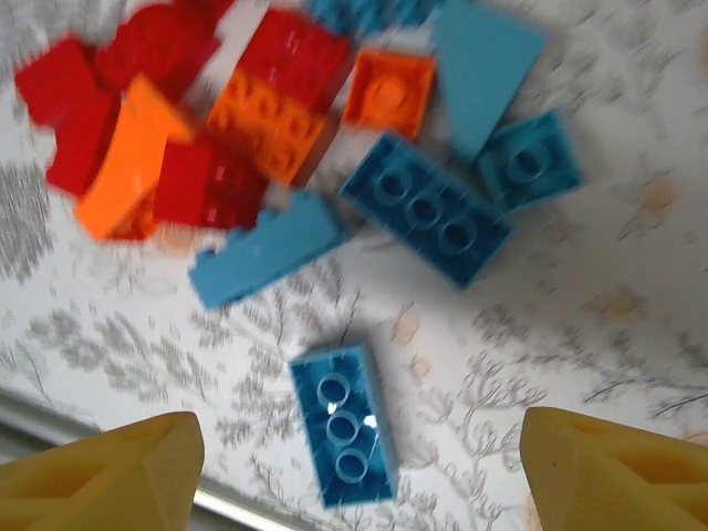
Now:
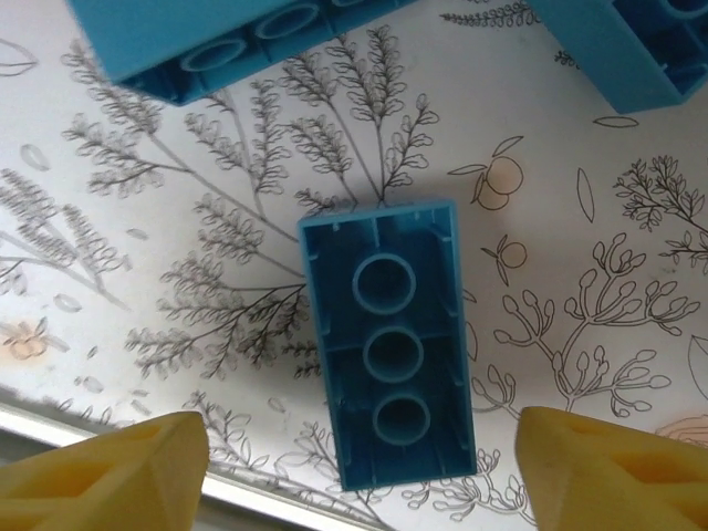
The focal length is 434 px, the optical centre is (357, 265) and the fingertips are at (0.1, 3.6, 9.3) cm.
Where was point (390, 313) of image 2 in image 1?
[337, 407]
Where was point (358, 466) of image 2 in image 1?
[334, 495]
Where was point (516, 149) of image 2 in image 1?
[411, 310]
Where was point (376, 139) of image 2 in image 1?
[335, 311]
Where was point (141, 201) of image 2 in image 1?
[222, 351]
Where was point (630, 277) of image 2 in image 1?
[495, 377]
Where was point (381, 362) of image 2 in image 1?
[337, 434]
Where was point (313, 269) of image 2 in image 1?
[298, 386]
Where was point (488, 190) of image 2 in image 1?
[399, 333]
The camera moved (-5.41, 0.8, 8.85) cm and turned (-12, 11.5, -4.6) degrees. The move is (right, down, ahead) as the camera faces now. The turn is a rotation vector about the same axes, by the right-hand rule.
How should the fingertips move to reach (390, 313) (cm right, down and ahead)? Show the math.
Match in image 1: (337, 407)
Lens distortion: small
Corrected for the turn = (337, 407) rotated by (12, -11.5, 4.6) degrees = (243, 309)
Disparity in x = 243 - 390 = -147 px
Pixels from centre = 243 - 357 = -114 px
Depth = (focal length * move right - pixels from centre * move ahead) / disparity = (434 * (-5.41) - (-114) * 8.85) / (-147) = (-2347.94 - (-1008.9)) / (-147) = -1339.04 / (-147) = 9.1 cm
Right of the camera = (x - centre x) * depth / focal length = (390 - 357) * 9.1 / 434 = 0.7 cm
Down from the camera = (y - centre y) * depth / focal length = (313 - 265) * 9.1 / 434 = 1.0 cm
Offset = (right, down, depth) - fingertips = (0.7, 1.0, 9.1) - (0.1, 3.6, 9.3) = (0.6, -2.6, -0.2) cm
Would the fingertips close on that exact spot? no
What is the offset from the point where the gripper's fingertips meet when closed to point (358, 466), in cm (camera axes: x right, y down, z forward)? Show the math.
Match in image 1: (334, 495)
Lens distortion: small
Corrected for the turn = (334, 495) rotated by (12, -11.5, 4.6) degrees = (236, 388)
Disparity in x = 236 - 358 = -122 px
Pixels from centre = 236 - 357 = -121 px
Depth = (focal length * move right - pixels from centre * move ahead) / disparity = (434 * (-5.41) - (-121) * 8.85) / (-122) = (-2347.94 - (-1070.85)) / (-122) = -1277.09 / (-122) = 10.5 cm
Right of the camera = (x - centre x) * depth / focal length = (358 - 357) * 10.5 / 434 = 0.0 cm
Down from the camera = (y - centre y) * depth / focal length = (466 - 265) * 10.5 / 434 = 4.9 cm
Offset = (right, down, depth) - fingertips = (0.0, 4.9, 10.5) - (0.1, 3.6, 9.3) = (-0.1, 1.3, 1.2) cm
Would the fingertips close on that exact spot? maybe
